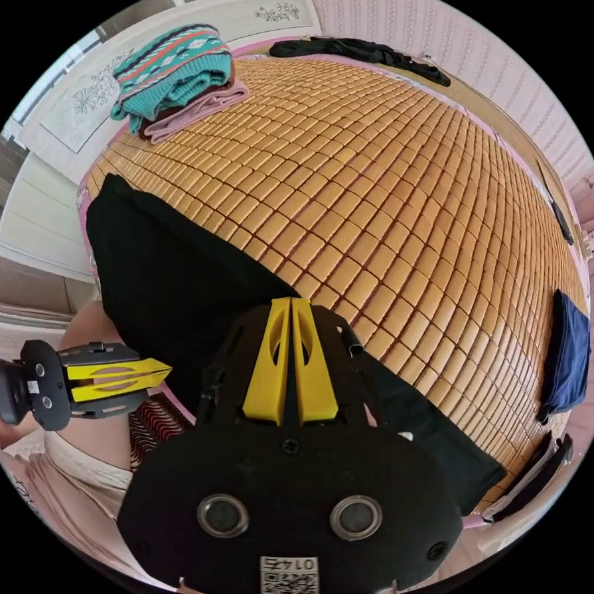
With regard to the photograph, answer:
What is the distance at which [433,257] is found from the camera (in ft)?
0.63

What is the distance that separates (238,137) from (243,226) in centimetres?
19.8

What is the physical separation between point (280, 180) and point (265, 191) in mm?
26

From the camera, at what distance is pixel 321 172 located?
0.721 ft

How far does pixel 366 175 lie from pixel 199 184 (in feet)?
0.80

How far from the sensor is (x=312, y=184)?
0.22 m

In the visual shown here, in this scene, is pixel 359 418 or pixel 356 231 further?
pixel 356 231

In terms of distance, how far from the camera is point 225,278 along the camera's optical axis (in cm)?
19.3

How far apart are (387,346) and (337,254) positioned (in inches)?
4.43

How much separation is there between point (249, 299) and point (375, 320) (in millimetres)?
134

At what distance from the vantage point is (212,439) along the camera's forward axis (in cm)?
4.3

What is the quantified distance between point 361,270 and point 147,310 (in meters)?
0.27

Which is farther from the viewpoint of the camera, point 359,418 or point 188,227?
point 188,227

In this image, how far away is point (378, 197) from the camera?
210 millimetres

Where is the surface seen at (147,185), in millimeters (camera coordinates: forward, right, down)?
(250, -286, -218)

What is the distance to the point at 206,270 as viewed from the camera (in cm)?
19.7

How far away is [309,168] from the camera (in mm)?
223

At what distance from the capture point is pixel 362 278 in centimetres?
19.4

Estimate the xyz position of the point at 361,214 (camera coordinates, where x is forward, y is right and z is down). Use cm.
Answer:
(20.7, 7.8, -10.0)

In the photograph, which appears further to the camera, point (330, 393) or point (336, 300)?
point (336, 300)

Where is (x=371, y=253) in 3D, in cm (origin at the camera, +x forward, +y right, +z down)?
(19.9, 8.5, -5.0)
